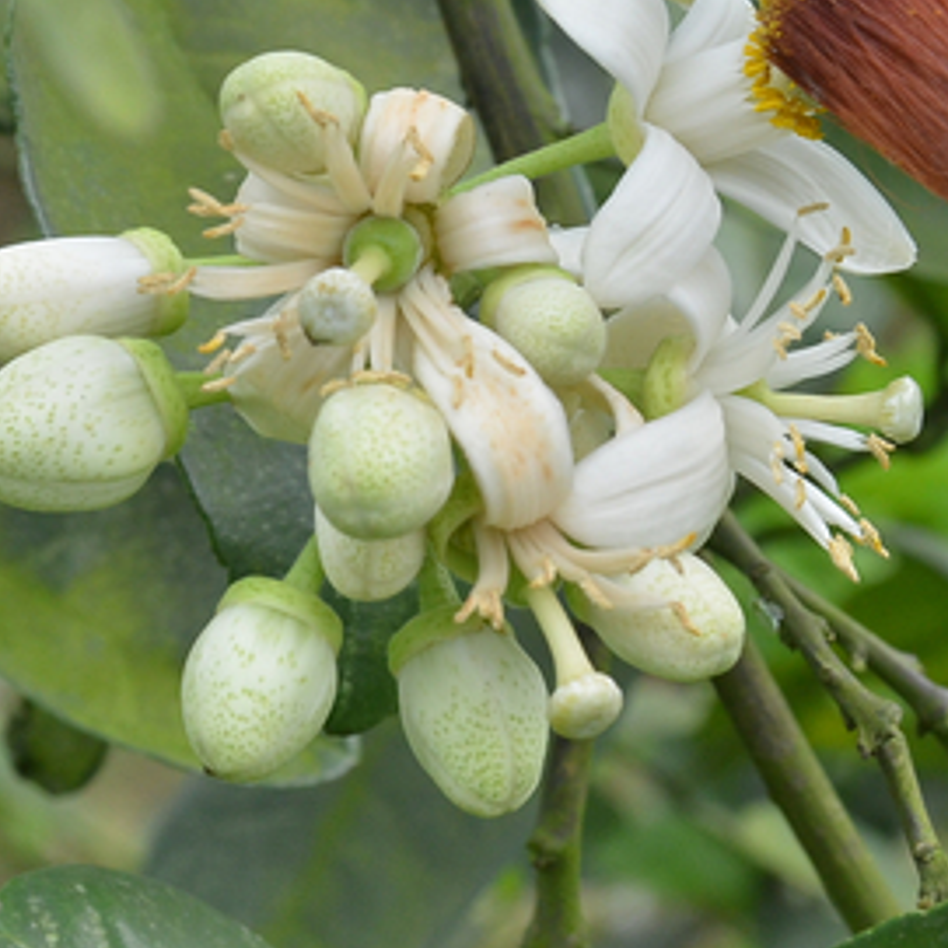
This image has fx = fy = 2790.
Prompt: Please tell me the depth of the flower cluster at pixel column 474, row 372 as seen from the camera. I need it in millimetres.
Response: 238 mm or so.

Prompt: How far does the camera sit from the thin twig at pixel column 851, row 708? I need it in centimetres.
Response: I'd say 27.0 cm.

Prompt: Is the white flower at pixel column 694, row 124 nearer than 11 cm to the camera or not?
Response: no

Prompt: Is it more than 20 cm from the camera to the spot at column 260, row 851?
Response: yes

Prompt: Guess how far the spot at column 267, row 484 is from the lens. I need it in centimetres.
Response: It's roughly 26.7 cm from the lens.

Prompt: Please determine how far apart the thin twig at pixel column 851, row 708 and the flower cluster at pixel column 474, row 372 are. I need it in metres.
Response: Estimated: 0.059 m.

